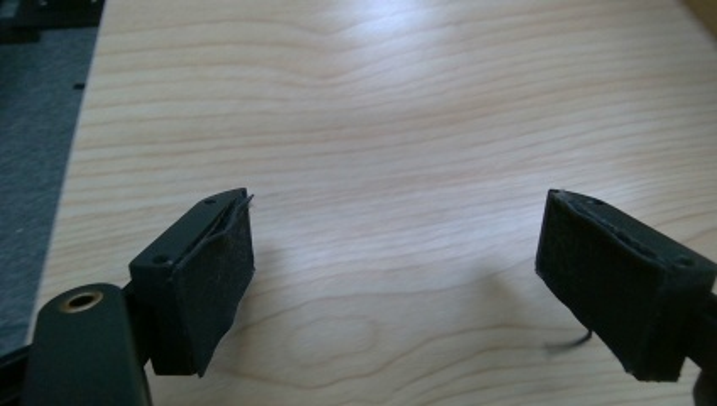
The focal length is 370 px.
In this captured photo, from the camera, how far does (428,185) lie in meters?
0.124

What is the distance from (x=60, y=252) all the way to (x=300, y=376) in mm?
83

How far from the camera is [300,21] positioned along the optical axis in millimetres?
155

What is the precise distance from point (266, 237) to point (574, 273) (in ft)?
0.275

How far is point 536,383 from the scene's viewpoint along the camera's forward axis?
99 millimetres

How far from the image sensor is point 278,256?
112 mm

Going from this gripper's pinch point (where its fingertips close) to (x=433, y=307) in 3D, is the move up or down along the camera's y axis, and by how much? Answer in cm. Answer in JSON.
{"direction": "down", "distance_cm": 2.3}

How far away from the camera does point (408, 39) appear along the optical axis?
154 mm

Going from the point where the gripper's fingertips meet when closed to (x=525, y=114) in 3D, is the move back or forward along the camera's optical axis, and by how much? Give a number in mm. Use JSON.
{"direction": "forward", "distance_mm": 25}

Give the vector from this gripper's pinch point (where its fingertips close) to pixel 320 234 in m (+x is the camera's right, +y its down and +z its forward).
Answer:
(-0.022, 0.002, 0.002)

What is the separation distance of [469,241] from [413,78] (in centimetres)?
6.8

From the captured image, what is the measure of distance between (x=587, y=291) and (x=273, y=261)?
0.268 feet

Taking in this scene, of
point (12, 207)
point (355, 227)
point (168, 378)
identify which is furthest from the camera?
point (12, 207)

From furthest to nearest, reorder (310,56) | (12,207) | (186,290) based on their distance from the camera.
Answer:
(12,207) > (310,56) > (186,290)

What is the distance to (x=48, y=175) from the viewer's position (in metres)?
0.721

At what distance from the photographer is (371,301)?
107mm

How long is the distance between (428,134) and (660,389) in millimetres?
97

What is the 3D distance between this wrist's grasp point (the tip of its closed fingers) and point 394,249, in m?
0.007

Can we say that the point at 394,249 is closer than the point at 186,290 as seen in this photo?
No

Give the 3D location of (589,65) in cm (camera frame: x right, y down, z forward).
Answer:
(9.6, -5.8, 15.2)

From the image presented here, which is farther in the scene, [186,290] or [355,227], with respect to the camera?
[355,227]

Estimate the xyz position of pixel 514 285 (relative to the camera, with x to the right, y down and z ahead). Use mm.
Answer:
(47, 25, 111)

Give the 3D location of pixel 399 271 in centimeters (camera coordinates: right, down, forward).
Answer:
(1.2, 2.1, 11.1)

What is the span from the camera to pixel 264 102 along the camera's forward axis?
0.136m

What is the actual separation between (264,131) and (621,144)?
0.430 ft

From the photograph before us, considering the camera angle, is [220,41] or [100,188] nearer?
[100,188]

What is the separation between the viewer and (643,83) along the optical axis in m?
0.149
